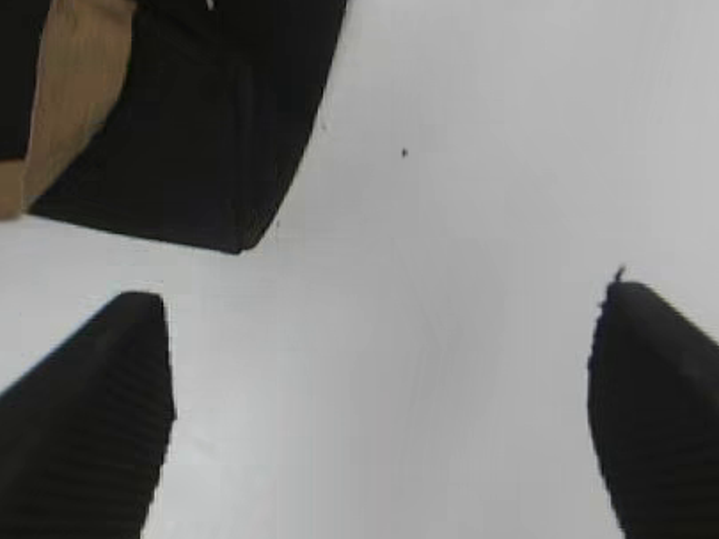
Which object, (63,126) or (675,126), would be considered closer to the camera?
(63,126)

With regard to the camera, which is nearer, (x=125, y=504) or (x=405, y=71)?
(x=125, y=504)

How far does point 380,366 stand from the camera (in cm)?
42.5

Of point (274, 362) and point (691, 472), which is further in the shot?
point (274, 362)

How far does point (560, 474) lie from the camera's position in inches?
16.96

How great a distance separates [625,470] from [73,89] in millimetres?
212

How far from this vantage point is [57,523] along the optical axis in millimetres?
86

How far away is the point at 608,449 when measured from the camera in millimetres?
117

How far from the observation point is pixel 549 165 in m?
0.431

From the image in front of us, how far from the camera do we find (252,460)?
42.0cm

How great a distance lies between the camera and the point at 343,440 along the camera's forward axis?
16.66 inches

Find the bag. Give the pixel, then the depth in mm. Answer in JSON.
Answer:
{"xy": [89, 15], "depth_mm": 250}

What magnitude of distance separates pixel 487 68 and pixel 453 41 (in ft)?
0.071

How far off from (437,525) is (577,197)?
172mm

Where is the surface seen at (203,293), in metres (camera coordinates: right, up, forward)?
(-0.074, -0.011, 0.419)

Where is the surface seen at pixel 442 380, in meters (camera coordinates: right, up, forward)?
(0.040, -0.053, 0.427)

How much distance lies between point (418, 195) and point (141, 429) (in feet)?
1.071

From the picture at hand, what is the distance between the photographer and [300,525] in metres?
0.422
